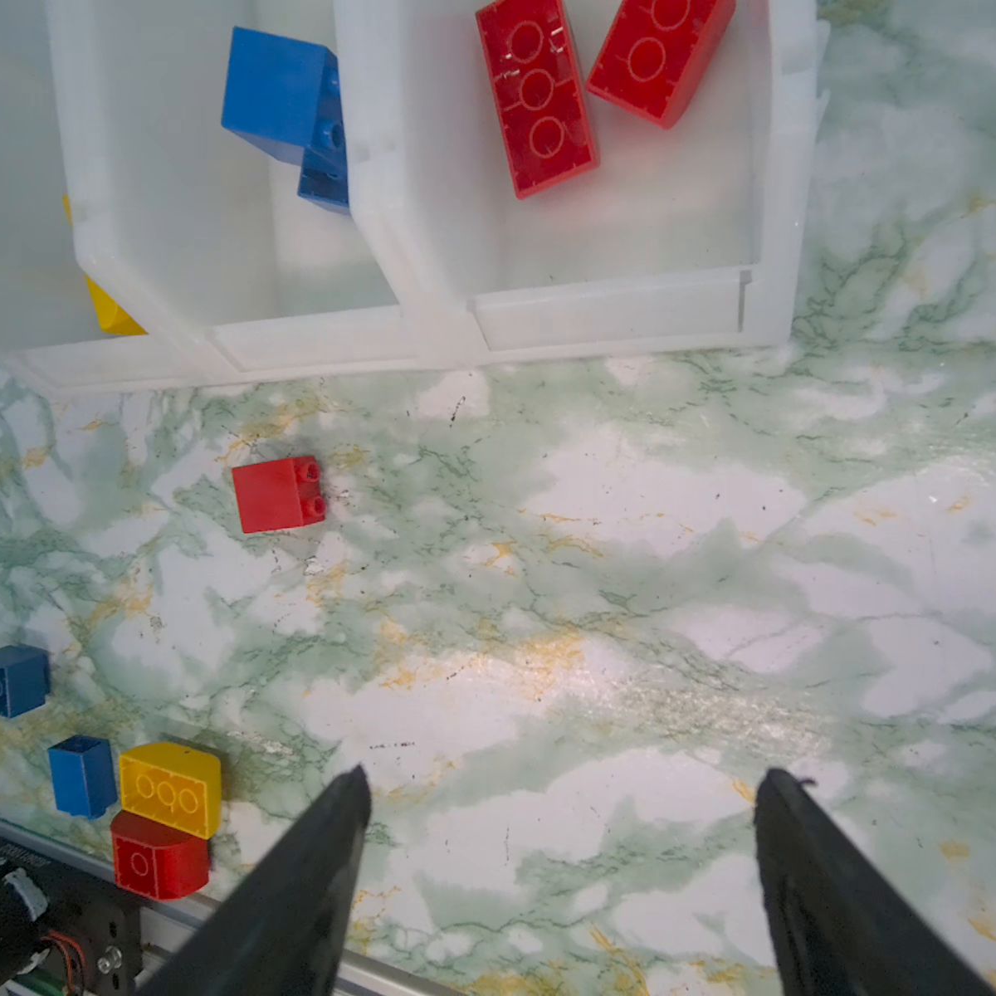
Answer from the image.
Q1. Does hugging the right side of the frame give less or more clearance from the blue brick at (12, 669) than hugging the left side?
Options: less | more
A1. more

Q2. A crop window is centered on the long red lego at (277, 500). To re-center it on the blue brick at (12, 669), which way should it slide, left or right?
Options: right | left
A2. left

